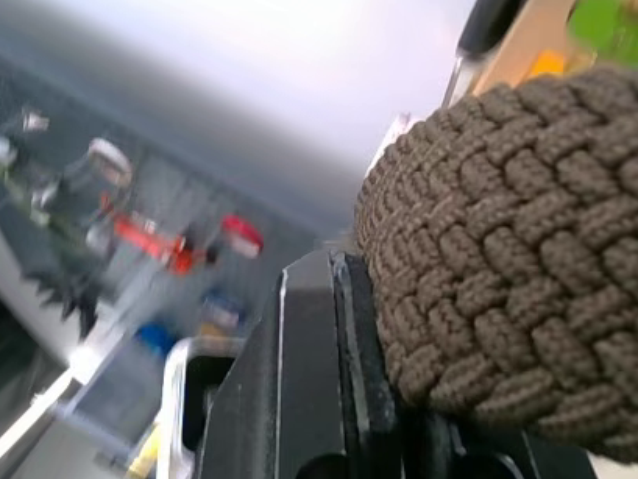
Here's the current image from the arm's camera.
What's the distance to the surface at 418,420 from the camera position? 6.3 centimeters
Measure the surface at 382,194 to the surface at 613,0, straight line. 53.5 centimeters
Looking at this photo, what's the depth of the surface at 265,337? 6.9 centimeters
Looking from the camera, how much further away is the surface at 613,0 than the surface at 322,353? 44.4 centimeters
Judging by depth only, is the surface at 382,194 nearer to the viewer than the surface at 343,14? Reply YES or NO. YES
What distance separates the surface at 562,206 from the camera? 5.6 centimeters
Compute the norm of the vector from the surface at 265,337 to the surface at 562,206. 3.4 centimeters
